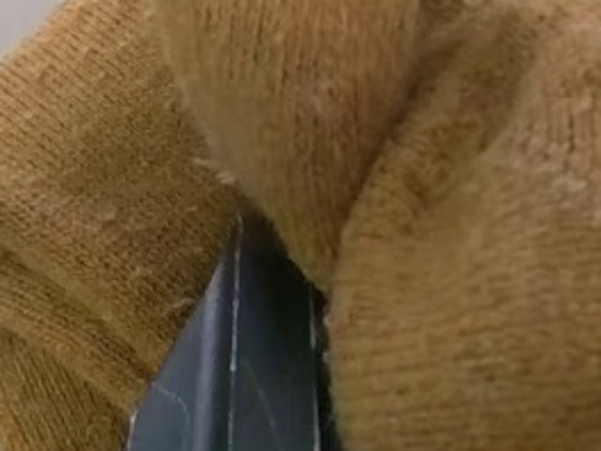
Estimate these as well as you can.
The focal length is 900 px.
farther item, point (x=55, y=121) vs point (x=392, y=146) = point (x=55, y=121)
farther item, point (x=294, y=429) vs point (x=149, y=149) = point (x=149, y=149)
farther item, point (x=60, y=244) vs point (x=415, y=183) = point (x=60, y=244)
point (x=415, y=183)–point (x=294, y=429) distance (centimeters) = 2.0
